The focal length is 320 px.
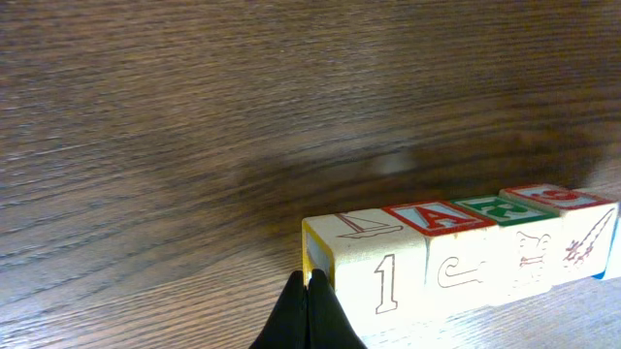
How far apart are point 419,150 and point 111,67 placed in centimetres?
10.7

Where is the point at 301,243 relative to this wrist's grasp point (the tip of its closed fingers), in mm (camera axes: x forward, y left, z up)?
(21, 3, 8)

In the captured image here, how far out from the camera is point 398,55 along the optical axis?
0.372ft

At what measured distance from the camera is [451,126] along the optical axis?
12.7 centimetres

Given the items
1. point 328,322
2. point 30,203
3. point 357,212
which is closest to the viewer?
point 328,322

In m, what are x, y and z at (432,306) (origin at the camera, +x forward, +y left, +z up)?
(0.099, -0.038, -0.042)

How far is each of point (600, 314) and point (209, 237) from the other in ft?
0.779

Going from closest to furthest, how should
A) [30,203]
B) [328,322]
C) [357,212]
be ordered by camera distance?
[328,322], [30,203], [357,212]

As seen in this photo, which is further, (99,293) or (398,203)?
(398,203)

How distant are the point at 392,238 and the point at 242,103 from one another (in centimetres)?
6.2

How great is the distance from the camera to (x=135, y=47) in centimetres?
8.7

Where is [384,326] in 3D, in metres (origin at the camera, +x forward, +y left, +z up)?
(0.095, -0.022, -0.046)

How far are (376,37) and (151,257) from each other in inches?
4.14

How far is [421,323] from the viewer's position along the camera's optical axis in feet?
0.474

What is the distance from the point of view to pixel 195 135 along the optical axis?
0.097 metres

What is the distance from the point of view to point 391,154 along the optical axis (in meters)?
0.121

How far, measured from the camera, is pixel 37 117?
3.28 inches

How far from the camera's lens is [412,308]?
9.7 centimetres

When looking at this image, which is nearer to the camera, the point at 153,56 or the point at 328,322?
the point at 328,322

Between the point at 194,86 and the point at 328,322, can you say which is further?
the point at 194,86

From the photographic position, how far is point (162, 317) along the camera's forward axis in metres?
0.105

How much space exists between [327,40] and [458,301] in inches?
3.76

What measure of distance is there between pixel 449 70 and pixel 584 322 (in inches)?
7.21

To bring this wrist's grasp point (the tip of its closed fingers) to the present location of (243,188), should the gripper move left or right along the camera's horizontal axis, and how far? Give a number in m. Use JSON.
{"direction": "left", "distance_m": 0.022}

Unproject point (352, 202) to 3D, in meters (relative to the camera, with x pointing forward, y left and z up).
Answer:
(0.120, -0.015, -0.010)

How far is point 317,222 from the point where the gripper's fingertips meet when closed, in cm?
2.2

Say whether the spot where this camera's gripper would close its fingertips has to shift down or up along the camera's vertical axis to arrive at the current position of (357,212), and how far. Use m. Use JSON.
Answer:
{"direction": "up", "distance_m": 0.020}
